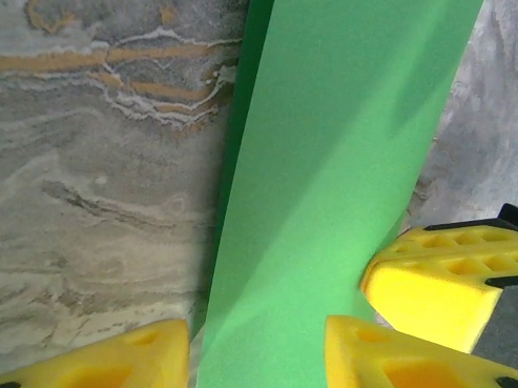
left or right from the fingertips to the green paper sheet at (375, 8) = right
TCP to the green paper sheet at (375, 8) along tool axis (centimetres) = 3.9
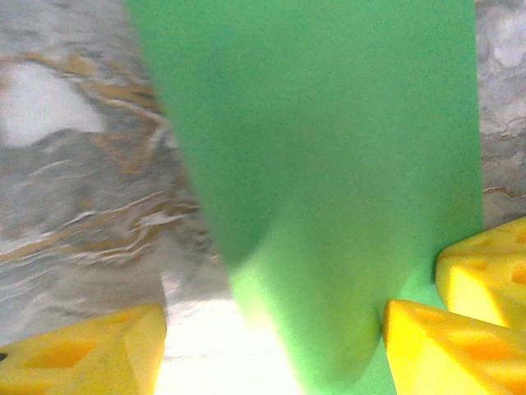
left or right from the fingertips to the green paper sheet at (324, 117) = right
TCP to the green paper sheet along tool axis (centimetres) = 1.9
